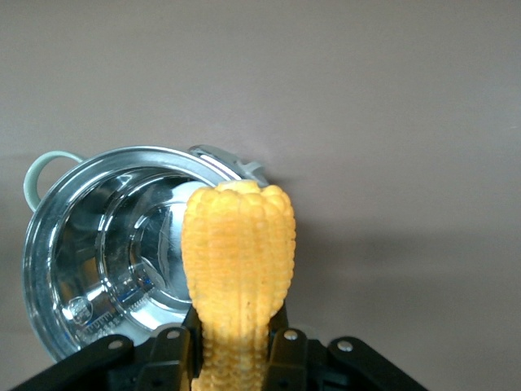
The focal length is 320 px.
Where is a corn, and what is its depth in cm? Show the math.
Position in the image: (238, 252)
Opposite edges: (187, 285), (290, 285)
Size in the image = 290 − 187 = 103 px
True size ≈ 4.1 cm
Distance = focal length × true size / size in the image = 320 × 4.1 / 103 = 12.7 cm
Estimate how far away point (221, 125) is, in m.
0.396
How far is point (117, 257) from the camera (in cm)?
35.1
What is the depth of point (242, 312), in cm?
12.2
